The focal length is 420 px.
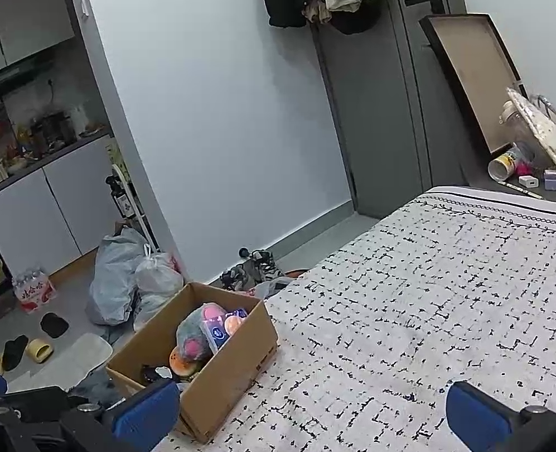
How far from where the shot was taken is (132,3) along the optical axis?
132.1 centimetres

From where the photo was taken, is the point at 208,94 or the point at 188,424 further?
the point at 208,94

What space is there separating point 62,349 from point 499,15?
2.200m

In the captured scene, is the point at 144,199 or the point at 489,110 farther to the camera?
the point at 144,199

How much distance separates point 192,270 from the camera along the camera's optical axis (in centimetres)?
168.0

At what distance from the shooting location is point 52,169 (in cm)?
234.3

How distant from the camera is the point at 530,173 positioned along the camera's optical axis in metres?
0.952

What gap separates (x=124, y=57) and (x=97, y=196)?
1392 millimetres

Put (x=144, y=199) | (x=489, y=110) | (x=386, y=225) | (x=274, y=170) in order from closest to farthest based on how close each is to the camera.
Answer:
(x=386, y=225) < (x=489, y=110) < (x=144, y=199) < (x=274, y=170)

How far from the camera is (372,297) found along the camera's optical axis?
0.657 metres

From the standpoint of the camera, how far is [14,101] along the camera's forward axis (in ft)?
8.139

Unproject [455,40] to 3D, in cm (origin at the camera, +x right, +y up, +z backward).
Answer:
(47.4, 53.1, -100.1)

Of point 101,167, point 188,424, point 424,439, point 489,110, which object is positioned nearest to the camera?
point 424,439

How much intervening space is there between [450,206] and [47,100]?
287.0 cm

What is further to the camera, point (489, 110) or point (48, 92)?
point (48, 92)

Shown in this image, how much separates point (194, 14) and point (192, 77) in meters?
0.262

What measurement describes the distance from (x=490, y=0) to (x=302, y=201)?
1.200m

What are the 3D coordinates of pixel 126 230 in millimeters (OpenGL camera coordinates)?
(-684, -5, -1796)

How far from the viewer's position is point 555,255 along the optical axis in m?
0.592

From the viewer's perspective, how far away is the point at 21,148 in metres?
2.473

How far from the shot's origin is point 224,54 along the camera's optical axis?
1577mm

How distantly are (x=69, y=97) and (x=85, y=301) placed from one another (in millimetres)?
1554

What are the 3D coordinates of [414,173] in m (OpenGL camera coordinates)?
(0.574, 0.235, -1.707)
